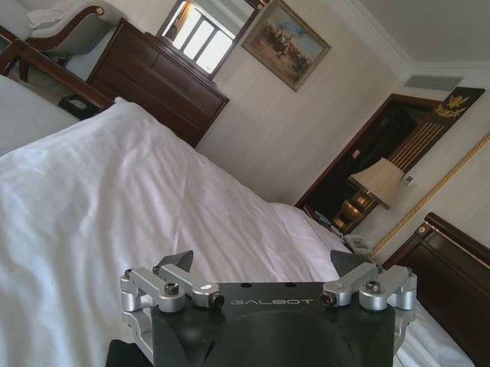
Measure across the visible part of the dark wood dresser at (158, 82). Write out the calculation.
True size ~ 115.2 cm
Edges: (104, 50), (216, 116)
Size in pixels = sqrt((216 - 104)**2 + (116 - 50)**2) = 130 px
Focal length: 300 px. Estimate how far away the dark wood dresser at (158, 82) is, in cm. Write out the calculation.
Distance from the camera = focal length * true size / size in pixels = 300 * 115.2 / 130 = 265.8 cm
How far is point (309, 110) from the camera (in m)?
3.58
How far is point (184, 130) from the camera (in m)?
3.03
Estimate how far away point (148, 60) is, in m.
2.75
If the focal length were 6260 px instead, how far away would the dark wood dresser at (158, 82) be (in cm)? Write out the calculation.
Distance from the camera = focal length * true size / size in pixels = 6260 * 115.2 / 130 = 5547.3 cm
